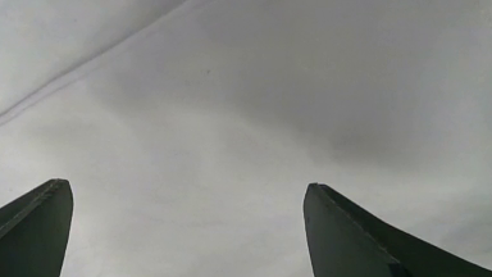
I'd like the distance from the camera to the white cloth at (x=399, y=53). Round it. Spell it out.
Fourteen centimetres.
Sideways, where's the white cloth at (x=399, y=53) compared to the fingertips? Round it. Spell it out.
Right by six centimetres.
